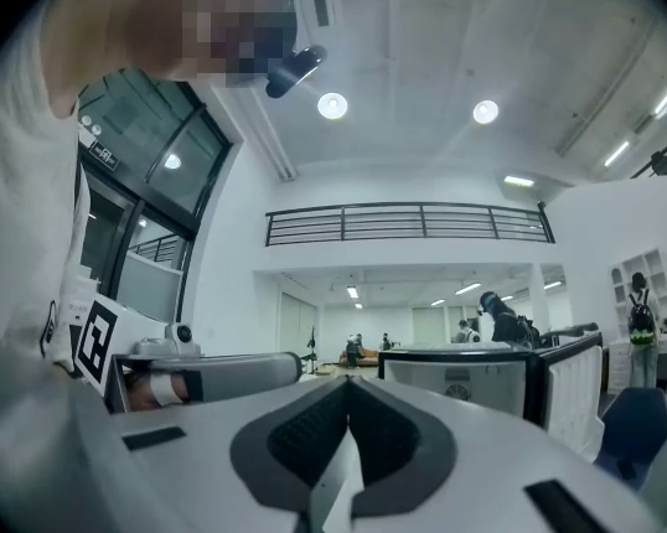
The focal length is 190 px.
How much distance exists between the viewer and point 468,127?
9.991 ft

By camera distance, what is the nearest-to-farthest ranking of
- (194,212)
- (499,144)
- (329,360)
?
(194,212)
(499,144)
(329,360)

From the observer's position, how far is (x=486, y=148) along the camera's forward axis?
3286 mm

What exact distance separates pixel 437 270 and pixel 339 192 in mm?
2799

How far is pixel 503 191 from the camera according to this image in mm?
3802

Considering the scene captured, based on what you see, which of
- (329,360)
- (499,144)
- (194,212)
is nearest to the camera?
(194,212)

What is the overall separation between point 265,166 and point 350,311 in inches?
246.88

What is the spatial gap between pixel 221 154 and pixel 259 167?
2.935 feet

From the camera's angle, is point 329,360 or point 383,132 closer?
point 383,132

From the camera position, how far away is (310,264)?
130.62 inches

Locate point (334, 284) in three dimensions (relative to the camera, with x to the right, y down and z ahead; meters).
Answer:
(0.013, 0.451, 4.653)

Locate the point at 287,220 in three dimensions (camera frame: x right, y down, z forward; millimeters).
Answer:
(-998, -997, 3932)

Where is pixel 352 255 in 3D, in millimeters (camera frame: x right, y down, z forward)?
(333, -186, 3228)

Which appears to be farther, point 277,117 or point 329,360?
point 329,360

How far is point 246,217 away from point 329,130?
2.455m

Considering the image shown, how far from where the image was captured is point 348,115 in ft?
10.439

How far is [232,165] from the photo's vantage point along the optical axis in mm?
2915

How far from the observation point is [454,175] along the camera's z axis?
374.4 cm

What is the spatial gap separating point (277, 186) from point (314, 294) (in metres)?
3.942

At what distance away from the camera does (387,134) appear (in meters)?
3.487

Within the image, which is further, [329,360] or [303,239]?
[329,360]

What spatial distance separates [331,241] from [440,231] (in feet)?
7.076

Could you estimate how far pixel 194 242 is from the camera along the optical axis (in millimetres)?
2480
